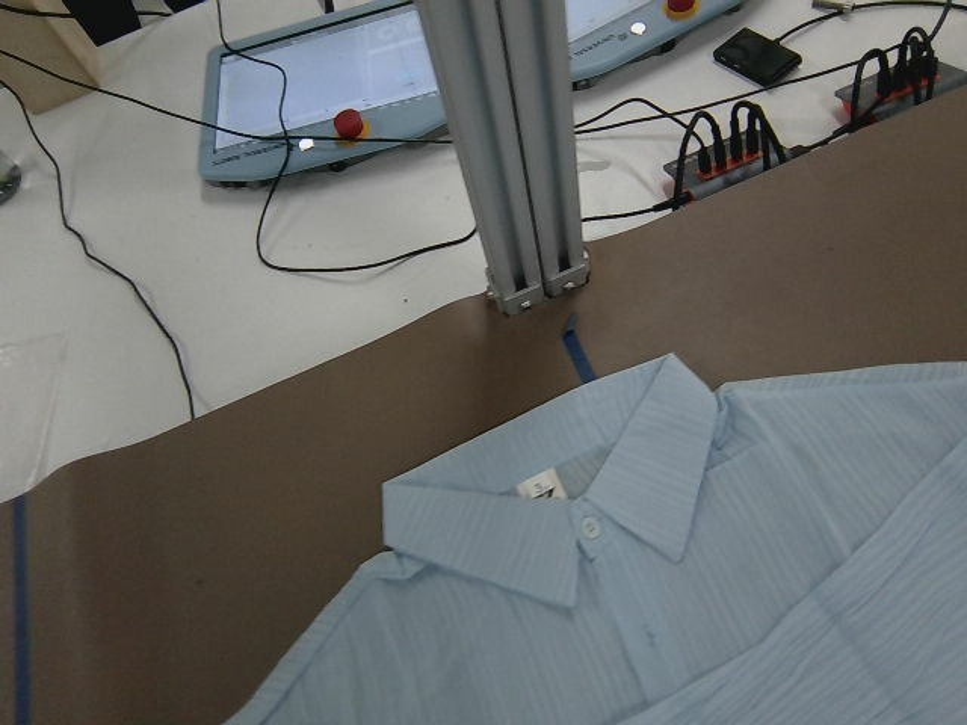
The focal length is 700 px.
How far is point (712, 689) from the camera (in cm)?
35.7
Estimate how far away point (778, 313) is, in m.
0.456
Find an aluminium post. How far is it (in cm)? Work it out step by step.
Pixel: (514, 153)
Edge pixels: (459, 158), (573, 129)
Size in the image = √((573 − 459)² + (158 − 129)²) = 118 px
Physical size ≈ 6.2 cm
Depth = focal length × physical size ÷ size in the image = 700 × 6.2 ÷ 118 = 36.8 cm
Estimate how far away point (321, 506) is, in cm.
45.0
